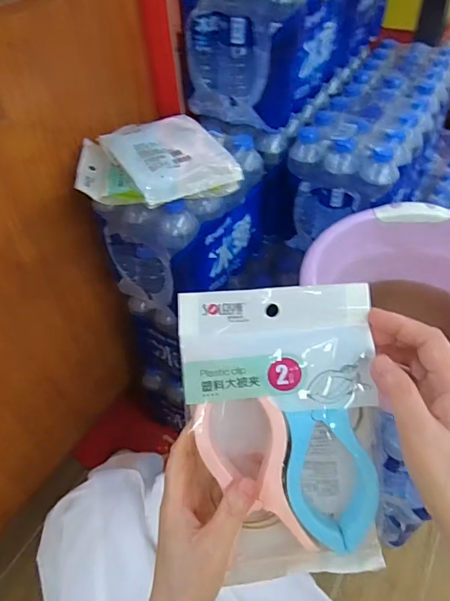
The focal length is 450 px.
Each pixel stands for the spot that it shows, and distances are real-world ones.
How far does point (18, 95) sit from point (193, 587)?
0.57 meters

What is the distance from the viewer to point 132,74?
71.5 centimetres

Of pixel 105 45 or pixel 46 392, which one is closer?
pixel 105 45

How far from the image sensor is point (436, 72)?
88.3cm

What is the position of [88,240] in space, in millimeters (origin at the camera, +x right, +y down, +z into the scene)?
(-234, -103, 776)

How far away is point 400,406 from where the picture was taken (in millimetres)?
277

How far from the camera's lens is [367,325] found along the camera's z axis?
12.24 inches

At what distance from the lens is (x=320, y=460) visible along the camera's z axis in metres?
0.34

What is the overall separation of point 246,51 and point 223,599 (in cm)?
71.8

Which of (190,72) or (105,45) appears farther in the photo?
(190,72)

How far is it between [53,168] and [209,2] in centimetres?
32.5

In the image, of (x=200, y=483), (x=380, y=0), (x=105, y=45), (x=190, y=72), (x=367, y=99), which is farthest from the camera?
(x=380, y=0)

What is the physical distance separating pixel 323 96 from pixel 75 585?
891 millimetres

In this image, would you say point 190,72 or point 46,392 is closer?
point 190,72

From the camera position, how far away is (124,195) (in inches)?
23.95

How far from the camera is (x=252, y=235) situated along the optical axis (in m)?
0.82

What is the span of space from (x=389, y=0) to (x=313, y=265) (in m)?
0.70

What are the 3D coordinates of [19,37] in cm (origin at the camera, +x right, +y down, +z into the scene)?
(-24.2, -30.9, 53.1)

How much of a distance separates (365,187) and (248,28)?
294 mm

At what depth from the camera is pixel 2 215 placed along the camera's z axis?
0.62 meters

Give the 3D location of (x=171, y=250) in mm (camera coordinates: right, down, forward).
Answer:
(-78, -72, 653)

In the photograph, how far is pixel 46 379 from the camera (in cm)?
81.4

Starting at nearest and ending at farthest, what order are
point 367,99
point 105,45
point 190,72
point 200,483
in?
1. point 200,483
2. point 105,45
3. point 190,72
4. point 367,99
